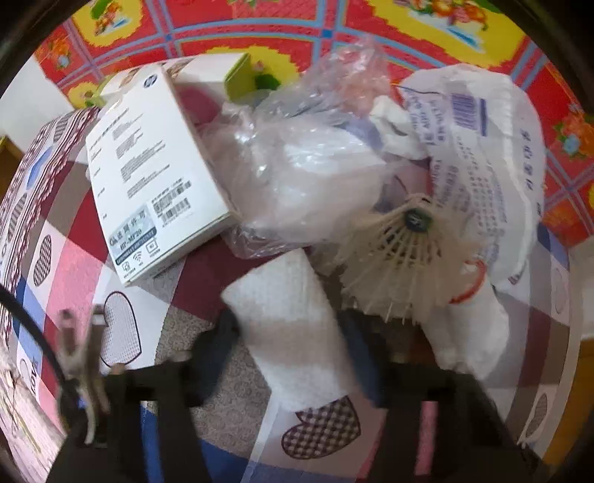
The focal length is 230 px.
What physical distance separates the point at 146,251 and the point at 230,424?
0.104 metres

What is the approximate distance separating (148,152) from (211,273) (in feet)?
0.245

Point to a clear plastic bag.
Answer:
(297, 167)

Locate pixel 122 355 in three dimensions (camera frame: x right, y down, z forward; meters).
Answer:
(-0.108, 0.066, 0.109)

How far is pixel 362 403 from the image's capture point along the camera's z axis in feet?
0.340

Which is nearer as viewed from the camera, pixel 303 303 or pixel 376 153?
pixel 303 303

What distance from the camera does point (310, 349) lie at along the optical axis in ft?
0.326

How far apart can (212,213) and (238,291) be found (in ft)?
0.133

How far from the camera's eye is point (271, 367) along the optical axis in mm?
102

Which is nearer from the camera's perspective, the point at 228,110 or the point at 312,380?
the point at 312,380

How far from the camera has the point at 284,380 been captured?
100mm

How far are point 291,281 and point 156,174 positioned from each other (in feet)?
0.268

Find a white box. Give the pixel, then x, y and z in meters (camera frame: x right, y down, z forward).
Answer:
(149,179), at (-0.065, -0.035, 0.089)

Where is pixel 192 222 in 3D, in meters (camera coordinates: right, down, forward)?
(-0.040, -0.013, 0.090)

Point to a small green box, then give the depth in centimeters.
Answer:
(241, 74), 12.7 centimeters

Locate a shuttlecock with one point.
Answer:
[401, 252]

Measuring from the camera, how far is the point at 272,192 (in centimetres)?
12.6

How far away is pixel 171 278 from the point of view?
4.87 inches

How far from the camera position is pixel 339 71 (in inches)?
4.58

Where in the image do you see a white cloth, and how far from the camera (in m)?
(286, 307), 0.103 m

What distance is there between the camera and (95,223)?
136 mm

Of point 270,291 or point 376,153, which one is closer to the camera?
point 270,291
